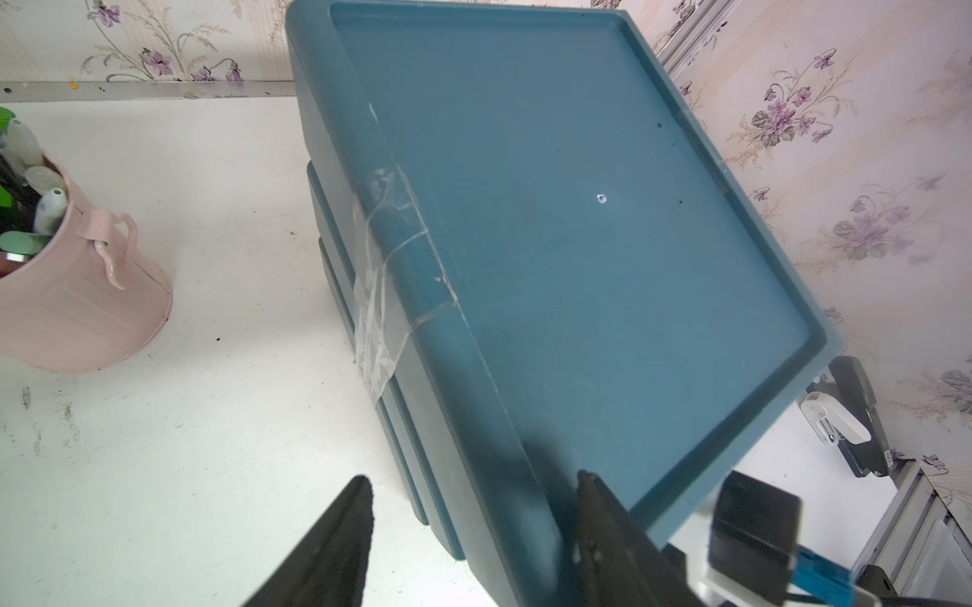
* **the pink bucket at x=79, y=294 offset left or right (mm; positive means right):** -223
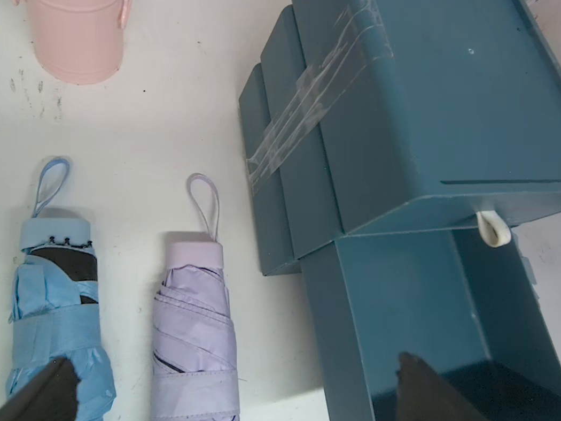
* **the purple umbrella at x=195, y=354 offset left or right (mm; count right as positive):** -39
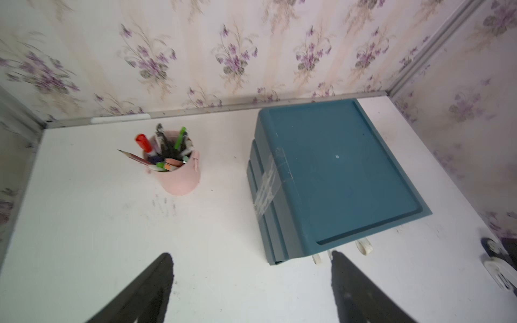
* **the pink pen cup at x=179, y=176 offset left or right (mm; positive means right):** -152
